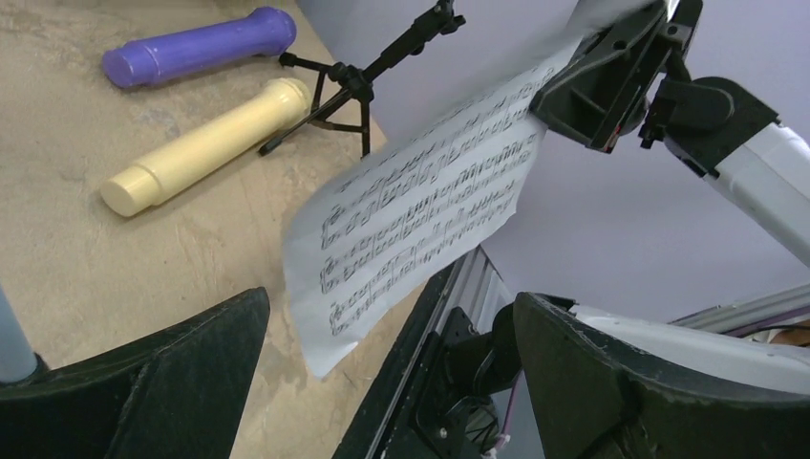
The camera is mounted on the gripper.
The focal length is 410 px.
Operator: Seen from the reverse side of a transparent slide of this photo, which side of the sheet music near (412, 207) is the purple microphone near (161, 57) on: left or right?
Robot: right
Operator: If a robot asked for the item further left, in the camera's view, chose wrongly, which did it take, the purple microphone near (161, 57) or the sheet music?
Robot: the sheet music
